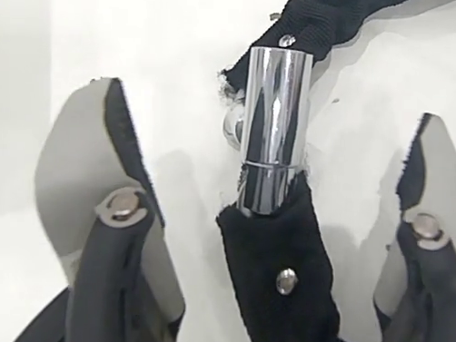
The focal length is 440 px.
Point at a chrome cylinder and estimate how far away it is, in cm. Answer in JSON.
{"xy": [272, 126], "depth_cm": 11.5}
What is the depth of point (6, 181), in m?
0.17
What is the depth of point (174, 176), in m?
0.16
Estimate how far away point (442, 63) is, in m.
0.16
